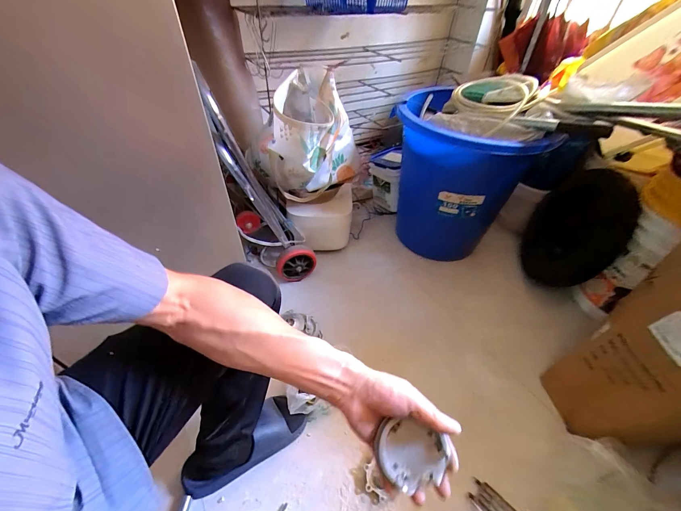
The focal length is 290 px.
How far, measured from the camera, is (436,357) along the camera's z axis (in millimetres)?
915

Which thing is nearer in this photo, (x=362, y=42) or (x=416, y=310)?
(x=416, y=310)

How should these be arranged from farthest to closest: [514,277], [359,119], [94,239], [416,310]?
[359,119] → [514,277] → [416,310] → [94,239]

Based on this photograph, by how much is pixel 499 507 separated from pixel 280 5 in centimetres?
138.4

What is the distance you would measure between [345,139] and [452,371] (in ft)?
2.622

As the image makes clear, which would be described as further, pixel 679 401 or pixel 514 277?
pixel 514 277

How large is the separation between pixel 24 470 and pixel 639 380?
88.2 cm

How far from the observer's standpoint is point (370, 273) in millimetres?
1107

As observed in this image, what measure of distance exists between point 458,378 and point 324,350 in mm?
681

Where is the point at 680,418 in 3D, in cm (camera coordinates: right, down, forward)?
(59.6, 28.5, 51.0)

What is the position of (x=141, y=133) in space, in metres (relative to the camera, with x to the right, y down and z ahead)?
(-0.377, -0.230, 0.550)

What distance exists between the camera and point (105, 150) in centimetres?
57.2

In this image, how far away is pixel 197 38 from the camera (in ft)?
2.944

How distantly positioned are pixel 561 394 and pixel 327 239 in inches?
31.36

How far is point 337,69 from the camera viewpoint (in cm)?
116.1

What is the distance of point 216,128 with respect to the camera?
0.660m

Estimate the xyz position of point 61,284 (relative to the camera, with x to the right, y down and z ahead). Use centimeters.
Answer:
(-21.0, 2.2, 21.9)

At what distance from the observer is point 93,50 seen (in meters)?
0.471

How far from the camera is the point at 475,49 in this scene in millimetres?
1462

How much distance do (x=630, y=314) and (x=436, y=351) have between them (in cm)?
47.4

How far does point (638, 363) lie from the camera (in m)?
0.573

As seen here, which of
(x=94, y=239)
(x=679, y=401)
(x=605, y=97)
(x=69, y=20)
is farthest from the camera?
(x=605, y=97)

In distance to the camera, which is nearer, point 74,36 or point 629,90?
point 74,36
